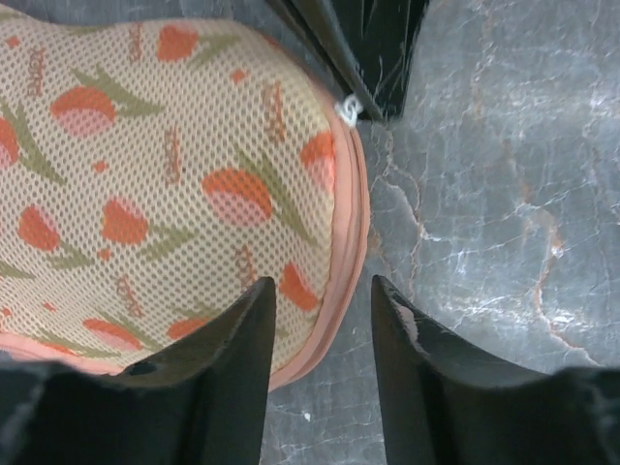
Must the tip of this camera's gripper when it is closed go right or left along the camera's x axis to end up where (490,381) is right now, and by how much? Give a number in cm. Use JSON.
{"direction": "right", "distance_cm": 2.3}

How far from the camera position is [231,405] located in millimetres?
77

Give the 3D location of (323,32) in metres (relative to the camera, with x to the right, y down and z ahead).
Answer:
(0.004, -0.060, 0.126)

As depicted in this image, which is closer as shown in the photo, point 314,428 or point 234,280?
point 234,280

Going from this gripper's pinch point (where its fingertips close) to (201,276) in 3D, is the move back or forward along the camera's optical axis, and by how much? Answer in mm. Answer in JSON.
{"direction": "forward", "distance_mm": 27}

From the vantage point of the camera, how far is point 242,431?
0.09 meters

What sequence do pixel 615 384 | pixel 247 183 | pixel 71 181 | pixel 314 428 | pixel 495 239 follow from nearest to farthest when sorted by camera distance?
1. pixel 615 384
2. pixel 247 183
3. pixel 71 181
4. pixel 495 239
5. pixel 314 428

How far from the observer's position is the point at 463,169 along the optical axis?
209 mm

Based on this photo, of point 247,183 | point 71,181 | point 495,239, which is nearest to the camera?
point 247,183

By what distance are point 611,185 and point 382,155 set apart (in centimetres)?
11.2

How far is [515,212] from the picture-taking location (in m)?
0.21

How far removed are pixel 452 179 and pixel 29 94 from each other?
0.20 metres

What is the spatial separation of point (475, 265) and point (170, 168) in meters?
0.15

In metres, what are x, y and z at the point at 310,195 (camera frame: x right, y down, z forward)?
(0.000, -0.014, 0.156)

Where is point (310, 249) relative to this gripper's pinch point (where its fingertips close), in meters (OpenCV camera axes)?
(-0.004, -0.012, 0.012)

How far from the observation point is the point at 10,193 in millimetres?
192

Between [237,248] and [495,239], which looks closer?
[237,248]

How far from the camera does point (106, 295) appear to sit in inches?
7.58

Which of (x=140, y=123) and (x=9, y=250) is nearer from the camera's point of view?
(x=140, y=123)

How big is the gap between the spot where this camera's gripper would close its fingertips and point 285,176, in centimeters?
4.3

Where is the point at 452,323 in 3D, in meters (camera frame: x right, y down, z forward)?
(0.076, 0.048, 0.218)

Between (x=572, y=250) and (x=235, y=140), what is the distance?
0.17 m

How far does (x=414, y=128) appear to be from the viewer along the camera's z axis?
0.696ft

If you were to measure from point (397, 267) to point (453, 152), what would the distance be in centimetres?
6.6

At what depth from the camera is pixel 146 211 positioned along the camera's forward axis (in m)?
0.17

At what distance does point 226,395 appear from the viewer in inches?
2.89

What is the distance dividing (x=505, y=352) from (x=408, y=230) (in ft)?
0.27
